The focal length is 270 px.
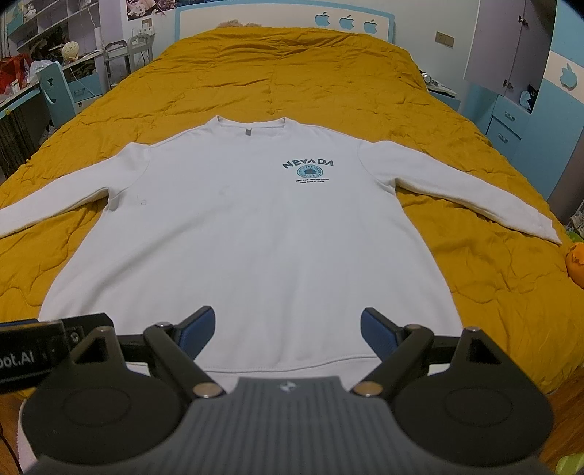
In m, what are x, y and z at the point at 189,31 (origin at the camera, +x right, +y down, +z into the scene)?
(-0.748, -1.589, 1.471)

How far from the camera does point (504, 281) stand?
297 millimetres

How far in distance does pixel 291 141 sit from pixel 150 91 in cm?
76.8

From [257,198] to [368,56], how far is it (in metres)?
1.456

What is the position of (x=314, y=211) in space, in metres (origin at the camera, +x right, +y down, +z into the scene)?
(0.034, -0.049, 0.379)

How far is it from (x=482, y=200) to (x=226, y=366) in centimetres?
48.9

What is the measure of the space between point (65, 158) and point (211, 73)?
85.0 cm

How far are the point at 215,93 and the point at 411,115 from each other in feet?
2.172

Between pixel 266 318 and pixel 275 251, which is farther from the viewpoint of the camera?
pixel 275 251

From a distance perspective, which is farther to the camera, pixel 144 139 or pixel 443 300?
pixel 144 139

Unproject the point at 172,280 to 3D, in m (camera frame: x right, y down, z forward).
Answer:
(-0.124, 0.036, 0.271)

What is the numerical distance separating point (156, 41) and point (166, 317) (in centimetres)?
229.9

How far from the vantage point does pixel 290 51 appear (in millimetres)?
1295

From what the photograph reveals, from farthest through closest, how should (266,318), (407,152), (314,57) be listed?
(314,57) → (407,152) → (266,318)

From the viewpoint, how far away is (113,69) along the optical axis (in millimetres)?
1384

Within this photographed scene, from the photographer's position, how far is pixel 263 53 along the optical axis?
1270 mm

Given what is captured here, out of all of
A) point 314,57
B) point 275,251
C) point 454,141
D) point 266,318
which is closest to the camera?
point 266,318

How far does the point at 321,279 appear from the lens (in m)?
0.288

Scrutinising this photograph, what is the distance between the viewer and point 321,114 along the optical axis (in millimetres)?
673

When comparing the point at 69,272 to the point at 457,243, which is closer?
the point at 69,272

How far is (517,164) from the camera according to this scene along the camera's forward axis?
4.150ft

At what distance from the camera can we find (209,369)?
0.678ft

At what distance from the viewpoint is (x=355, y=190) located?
0.424m
